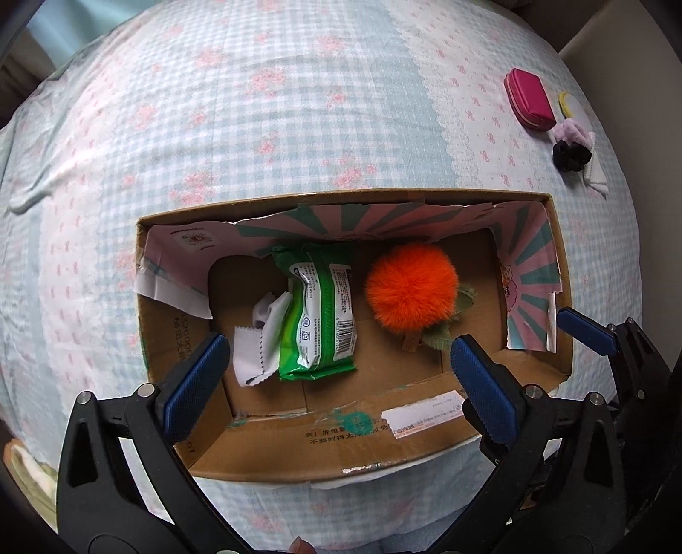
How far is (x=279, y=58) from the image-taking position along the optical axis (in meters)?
0.256

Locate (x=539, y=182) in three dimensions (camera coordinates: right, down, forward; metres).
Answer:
(0.279, -0.111, 0.281)

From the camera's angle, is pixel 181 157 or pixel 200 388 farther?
pixel 181 157

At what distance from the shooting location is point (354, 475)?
0.410 ft

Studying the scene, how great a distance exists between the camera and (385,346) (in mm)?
234

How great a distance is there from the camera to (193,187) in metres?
0.231

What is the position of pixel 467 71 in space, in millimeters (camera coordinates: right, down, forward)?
(190, -286, 286)

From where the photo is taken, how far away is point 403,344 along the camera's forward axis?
0.236 m

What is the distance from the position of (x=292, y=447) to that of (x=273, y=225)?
156mm

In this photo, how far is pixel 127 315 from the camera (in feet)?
0.682

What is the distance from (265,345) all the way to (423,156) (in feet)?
0.806

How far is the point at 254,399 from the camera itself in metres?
0.210

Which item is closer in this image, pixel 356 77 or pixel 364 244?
pixel 364 244

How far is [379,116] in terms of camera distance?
262 mm

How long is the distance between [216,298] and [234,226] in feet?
0.304

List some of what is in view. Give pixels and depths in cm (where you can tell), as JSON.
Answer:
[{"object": "small white cloth", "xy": [595, 177]}, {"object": "yellow ring", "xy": [567, 105]}, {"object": "lilac scrunchie", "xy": [571, 130]}, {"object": "orange pompom", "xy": [411, 288], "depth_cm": 18.3}, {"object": "green wipes pack", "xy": [322, 315], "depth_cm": 18.8}, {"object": "checked bedsheet", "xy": [256, 107], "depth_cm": 24.7}]

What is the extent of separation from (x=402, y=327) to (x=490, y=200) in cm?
11.6

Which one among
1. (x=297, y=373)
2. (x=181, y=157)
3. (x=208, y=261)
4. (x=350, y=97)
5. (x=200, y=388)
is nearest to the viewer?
(x=200, y=388)
